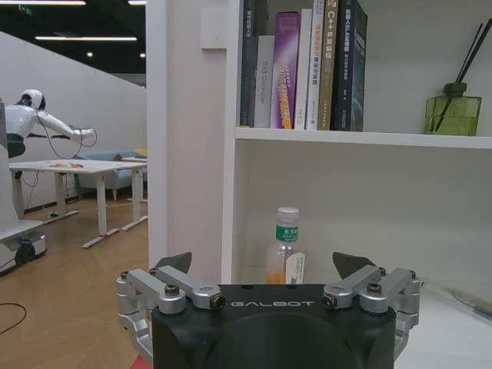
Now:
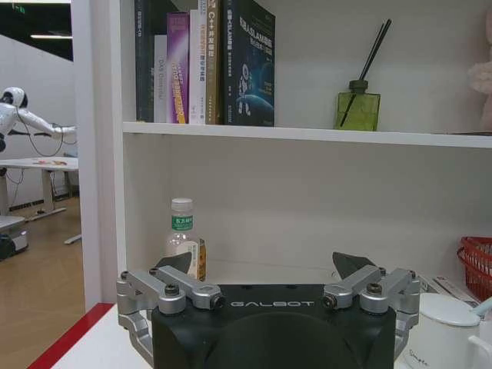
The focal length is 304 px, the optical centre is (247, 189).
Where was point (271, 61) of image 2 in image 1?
[363, 63]
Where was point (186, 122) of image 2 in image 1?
[293, 127]
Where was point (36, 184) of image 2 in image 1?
[49, 186]
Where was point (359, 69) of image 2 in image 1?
[456, 71]
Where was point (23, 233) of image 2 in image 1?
[42, 237]
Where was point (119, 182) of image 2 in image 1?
[228, 191]
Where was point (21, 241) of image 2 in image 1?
[40, 245]
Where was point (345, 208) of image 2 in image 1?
[431, 215]
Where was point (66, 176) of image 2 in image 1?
[76, 178]
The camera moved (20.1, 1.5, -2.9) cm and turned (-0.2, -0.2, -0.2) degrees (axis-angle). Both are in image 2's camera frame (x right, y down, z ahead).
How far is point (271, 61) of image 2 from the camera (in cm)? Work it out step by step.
Match in image 1: (363, 63)
Lens distortion: small
With the camera's turn undone = (363, 63) rotated by (0.2, 0.2, 0.2) degrees = (365, 62)
Shift in x = 365 - 271 = 94 px
Pixels from centre = 365 - 247 = 118 px
Depth = (focal length × move right - pixels from centre × move ahead) / shift = (304 × 20.1 - 118 × (-2.9)) / 94 = (6110.4 - (-342.2)) / 94 = 6452.6 / 94 = 68.6 cm
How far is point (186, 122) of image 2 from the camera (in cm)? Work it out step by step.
Match in image 1: (293, 127)
Lens distortion: small
With the camera's turn undone = (293, 127) rotated by (0.2, 0.2, 0.2) degrees = (294, 126)
Shift in x = 294 - 186 = 108 px
Pixels from centre = 294 - 247 = 47 px
Depth = (focal length × move right - pixels from centre × move ahead) / shift = (304 × 20.1 - 47 × (-2.9)) / 108 = (6110.4 - (-136.3)) / 108 = 6246.7 / 108 = 57.8 cm
